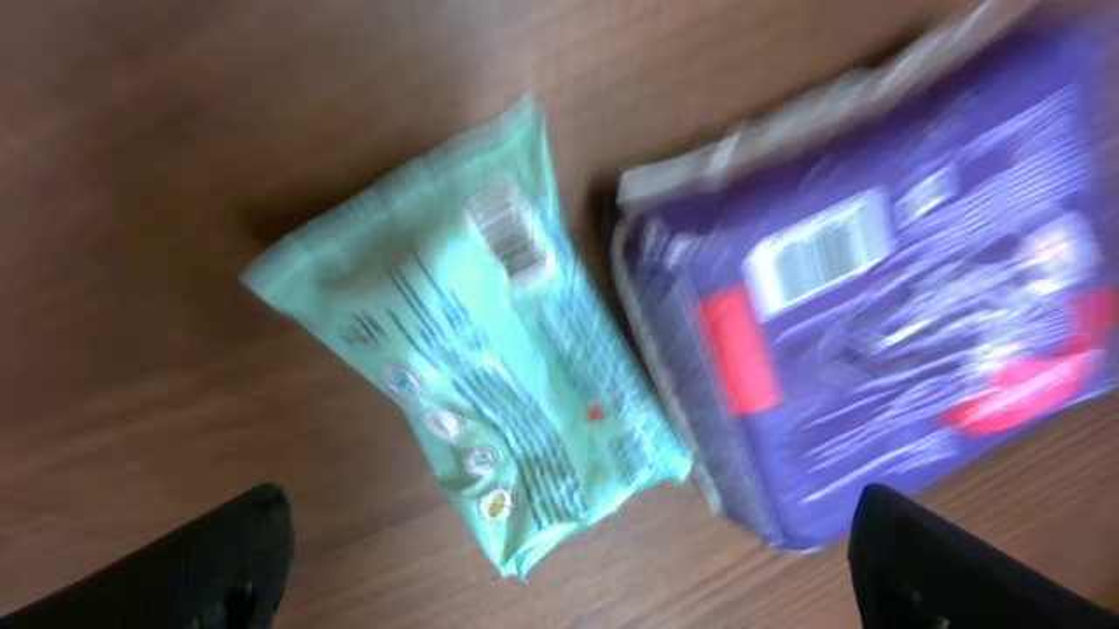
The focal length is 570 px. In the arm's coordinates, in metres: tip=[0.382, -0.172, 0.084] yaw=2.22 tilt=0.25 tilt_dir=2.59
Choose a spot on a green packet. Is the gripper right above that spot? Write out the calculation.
Green packet: pixel (432, 280)
Spot straight below the gripper: (502, 353)
Offset right in the picture ≈ -0.016 m
Offset up in the picture ≈ 0.021 m
Picture right, in the arm's axes = (cos(yaw), sin(yaw)) = (cos(2.22), sin(2.22)) = (-0.605, 0.797)
Picture up, in the arm's axes = (-sin(yaw), cos(yaw)) = (-0.797, -0.605)
Move = offset right × picture right + offset up × picture up = -0.016 × (-0.605, 0.797) + 0.021 × (-0.797, -0.605) = (-0.007, -0.025) m
New position = tip + move = (0.382, -0.172) + (-0.007, -0.025) = (0.375, -0.197) m
Length of the move = √((-0.007)² + (-0.025)²) = 0.026 m
Lined up (within 0.02 m)? 0.026 ≥ 0.02, so no
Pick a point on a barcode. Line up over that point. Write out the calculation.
Barcode: pixel (829, 247)
Spot straight below the gripper: (502, 353)
Offset right in the picture ≈ 0.075 m
Offset up in the picture ≈ 0.033 m
Picture right, in the arm's axes = (cos(yaw), sin(yaw)) = (cos(2.22), sin(2.22)) = (-0.605, 0.797)
Picture up, in the arm's axes = (-sin(yaw), cos(yaw)) = (-0.797, -0.605)
Move = offset right × picture right + offset up × picture up = 0.075 × (-0.605, 0.797) + 0.033 × (-0.797, -0.605) = (-0.072, 0.040) m
New position = tip + move = (0.382, -0.172) + (-0.072, 0.040) = (0.310, -0.132) m
Length of the move = √((-0.072)² + 0.040²) = 0.082 m
Lined up to begin with (within 0.02 m)? 0.082 ≥ 0.02, so no
